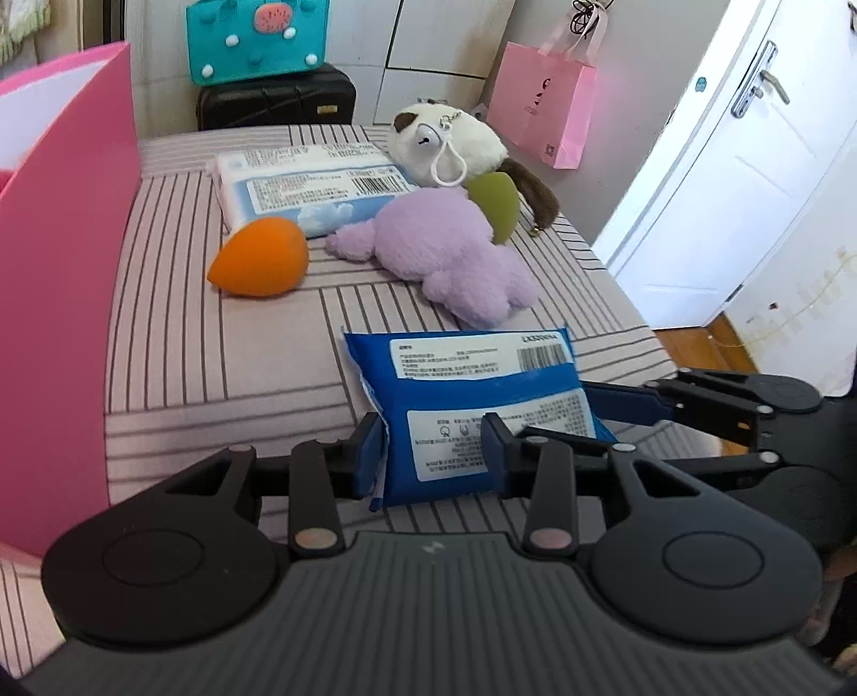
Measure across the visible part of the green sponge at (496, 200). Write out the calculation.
Actual size ≈ 4.6 cm
Edges: (482, 174), (514, 231)
Size in pixels = sqrt((514 - 482)^2 + (231 - 174)^2) = 65 px
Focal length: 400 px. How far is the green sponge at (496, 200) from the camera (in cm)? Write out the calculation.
Distance from the camera = focal length * actual size / size in pixels = 400 * 4.6 / 65 = 28.3 cm
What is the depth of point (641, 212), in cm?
79.0
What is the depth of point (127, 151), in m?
0.189
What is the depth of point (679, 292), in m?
1.137
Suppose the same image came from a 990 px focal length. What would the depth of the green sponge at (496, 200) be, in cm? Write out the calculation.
Distance from the camera = focal length * actual size / size in pixels = 990 * 4.6 / 65 = 70.1 cm
